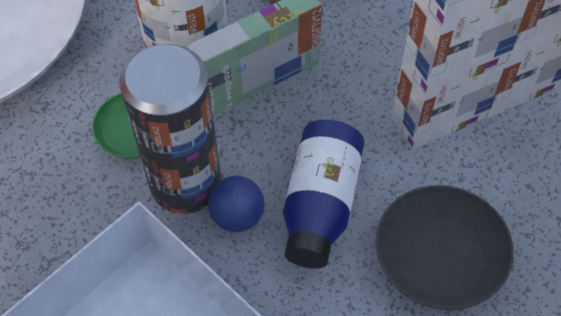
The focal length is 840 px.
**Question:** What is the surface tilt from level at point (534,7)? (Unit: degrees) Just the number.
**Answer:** 90

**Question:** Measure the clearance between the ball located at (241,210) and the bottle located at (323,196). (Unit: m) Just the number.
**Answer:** 0.014

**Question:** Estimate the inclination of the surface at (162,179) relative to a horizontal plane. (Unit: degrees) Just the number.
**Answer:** 90

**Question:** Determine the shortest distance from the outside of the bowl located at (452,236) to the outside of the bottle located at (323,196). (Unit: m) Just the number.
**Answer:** 0.020

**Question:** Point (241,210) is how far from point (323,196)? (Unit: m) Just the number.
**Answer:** 0.056

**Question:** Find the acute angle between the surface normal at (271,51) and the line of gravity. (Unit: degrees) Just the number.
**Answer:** 90

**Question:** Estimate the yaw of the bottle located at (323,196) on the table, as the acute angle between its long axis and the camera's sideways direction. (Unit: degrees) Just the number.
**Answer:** 77

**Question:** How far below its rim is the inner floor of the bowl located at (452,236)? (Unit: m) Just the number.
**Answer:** 0.019

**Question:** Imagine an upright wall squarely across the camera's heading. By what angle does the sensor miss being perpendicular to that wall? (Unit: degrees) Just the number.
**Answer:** 31

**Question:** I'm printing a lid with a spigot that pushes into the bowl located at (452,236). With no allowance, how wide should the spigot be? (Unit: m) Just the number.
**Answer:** 0.090

